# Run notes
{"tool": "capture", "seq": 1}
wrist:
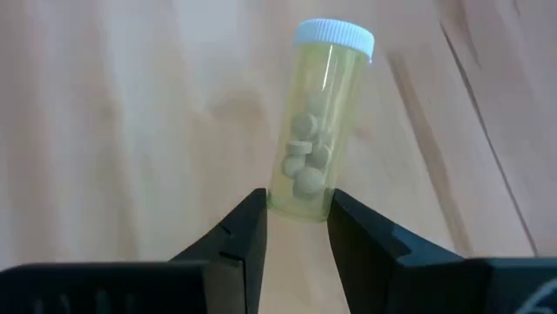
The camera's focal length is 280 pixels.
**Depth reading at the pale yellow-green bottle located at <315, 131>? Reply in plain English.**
I'd say 3.8 inches.

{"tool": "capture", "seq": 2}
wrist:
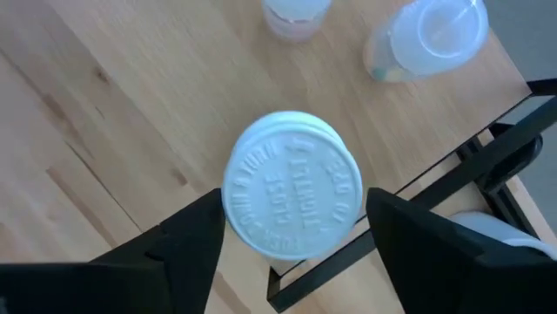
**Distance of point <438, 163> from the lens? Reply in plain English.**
The camera is 7.0 inches from point <438, 163>.

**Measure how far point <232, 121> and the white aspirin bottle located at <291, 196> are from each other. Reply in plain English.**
Straight line: 3.8 inches.

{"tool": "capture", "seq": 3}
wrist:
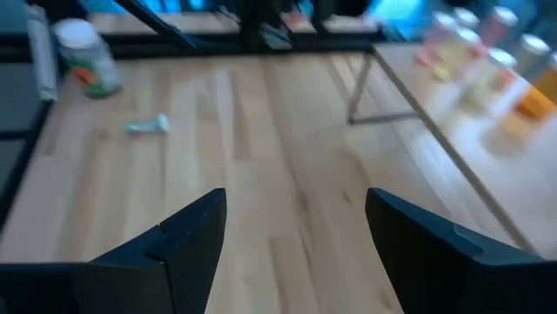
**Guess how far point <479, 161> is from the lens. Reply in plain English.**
11.4 inches, roughly.

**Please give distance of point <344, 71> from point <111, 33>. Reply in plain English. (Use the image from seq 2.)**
Around 5.7 inches.

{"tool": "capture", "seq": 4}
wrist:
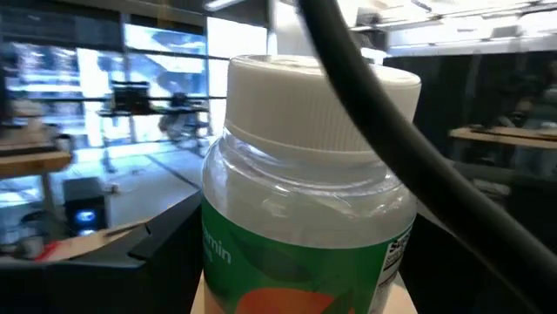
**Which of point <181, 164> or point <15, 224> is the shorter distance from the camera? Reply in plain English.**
Closer: point <15, 224>

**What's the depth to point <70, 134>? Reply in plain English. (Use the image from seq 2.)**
About 12.9 inches from the camera.

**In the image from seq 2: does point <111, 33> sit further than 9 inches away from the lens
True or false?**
false

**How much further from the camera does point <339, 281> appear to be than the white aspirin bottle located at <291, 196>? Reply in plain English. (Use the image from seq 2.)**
10.1 inches more distance.

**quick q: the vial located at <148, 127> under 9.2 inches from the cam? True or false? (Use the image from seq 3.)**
false

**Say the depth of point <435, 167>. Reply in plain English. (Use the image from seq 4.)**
It's 1.6 inches away.

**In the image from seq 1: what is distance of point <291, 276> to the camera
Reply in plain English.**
Approximately 6.2 inches.

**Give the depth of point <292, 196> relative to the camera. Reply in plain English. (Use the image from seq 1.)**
4.0 inches.

